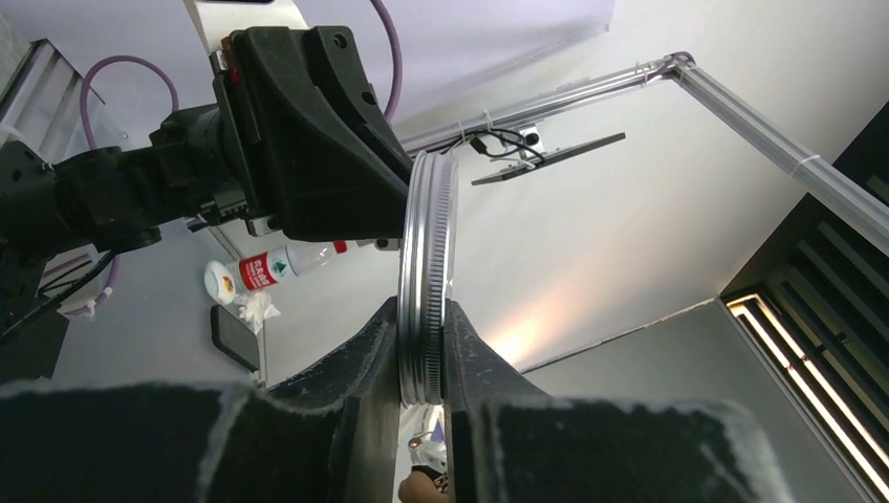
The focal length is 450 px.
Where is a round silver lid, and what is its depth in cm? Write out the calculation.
Pixel: (427, 243)
Opposite edges: (417, 403), (433, 154)
Apparent size = sqrt((433 - 417)^2 + (403 - 154)^2) = 250 px
True size ≈ 7.1 cm
Distance from the camera = focal length * true size / apparent size = 450 * 7.1 / 250 = 12.8 cm
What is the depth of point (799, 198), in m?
2.116
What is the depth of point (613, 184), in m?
1.454
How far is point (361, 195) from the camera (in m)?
0.202
